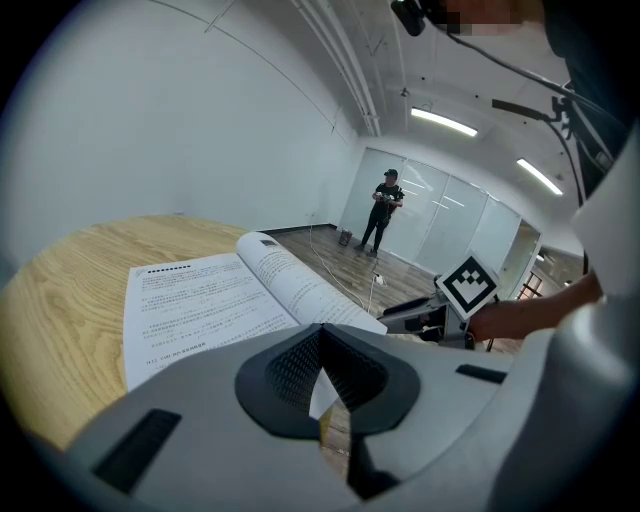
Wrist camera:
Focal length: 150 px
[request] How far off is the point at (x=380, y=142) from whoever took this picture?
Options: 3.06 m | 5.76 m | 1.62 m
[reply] 3.06 m
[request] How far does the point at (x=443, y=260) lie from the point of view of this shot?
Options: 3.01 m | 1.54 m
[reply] 3.01 m
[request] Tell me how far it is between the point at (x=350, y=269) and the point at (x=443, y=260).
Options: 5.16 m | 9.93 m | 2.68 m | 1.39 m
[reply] 2.68 m
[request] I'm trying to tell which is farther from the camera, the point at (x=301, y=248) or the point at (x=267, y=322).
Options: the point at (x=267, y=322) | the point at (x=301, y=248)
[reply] the point at (x=301, y=248)
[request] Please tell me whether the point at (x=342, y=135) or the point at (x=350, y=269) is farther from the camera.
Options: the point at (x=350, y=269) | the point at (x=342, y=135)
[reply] the point at (x=342, y=135)
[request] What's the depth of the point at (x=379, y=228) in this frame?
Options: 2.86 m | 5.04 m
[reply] 2.86 m
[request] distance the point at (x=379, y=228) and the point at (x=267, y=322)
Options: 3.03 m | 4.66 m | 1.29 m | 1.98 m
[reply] 3.03 m
